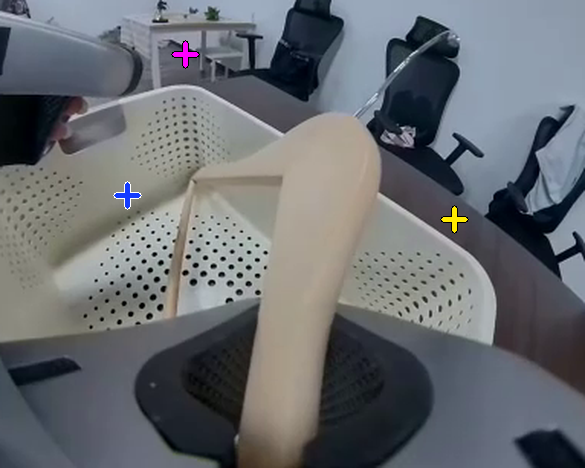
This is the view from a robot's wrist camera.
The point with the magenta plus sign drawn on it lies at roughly 276.3 cm from the camera.
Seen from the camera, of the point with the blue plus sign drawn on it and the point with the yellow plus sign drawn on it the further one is the point with the yellow plus sign drawn on it.
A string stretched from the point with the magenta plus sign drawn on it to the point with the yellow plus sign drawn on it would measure 414.5 cm.
